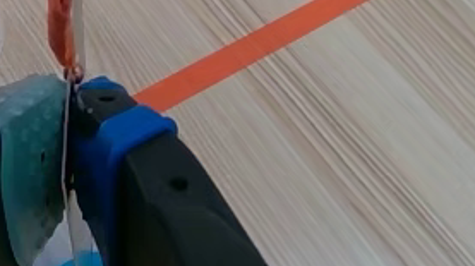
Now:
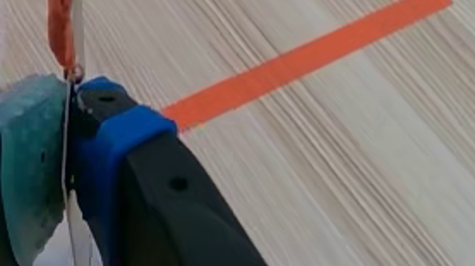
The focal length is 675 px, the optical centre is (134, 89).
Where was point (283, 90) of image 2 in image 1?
[270, 58]
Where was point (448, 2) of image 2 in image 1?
out of view
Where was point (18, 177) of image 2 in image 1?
on the gripper
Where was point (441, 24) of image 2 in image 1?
out of view
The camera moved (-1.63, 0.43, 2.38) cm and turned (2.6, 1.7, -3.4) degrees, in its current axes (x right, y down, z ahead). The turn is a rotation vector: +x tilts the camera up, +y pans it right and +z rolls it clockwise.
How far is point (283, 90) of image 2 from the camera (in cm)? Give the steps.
Same point in image 1: (270, 58)
Lens distortion: small
Without the rotation = (270, 58) rotated by (-2.6, -1.7, 3.4) degrees = (250, 96)
Disparity in x = 250 - 283 = -33 px
Pixels from centre = 250 - 134 = 116 px
Depth = (focal length · move right - pixels from centre · move ahead) / disparity = (675 · (-1.63) - 116 · 2.38) / (-33) = (-1100.25 - 276.08) / (-33) = -1376.33 / (-33) = 41.7 cm
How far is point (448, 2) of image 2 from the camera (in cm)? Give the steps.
Same point in image 1: out of view, so can't triangulate
Depth by eye ≈ 46.1 cm
